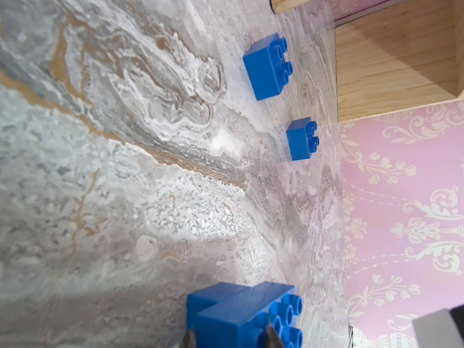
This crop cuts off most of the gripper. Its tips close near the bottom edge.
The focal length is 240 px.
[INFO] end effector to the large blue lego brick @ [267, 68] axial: 13 centimeters
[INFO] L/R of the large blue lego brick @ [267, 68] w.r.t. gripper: right
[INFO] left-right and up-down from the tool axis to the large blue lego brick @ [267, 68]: 3 centimeters right, 9 centimeters up
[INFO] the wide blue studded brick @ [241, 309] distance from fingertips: 1 centimeter
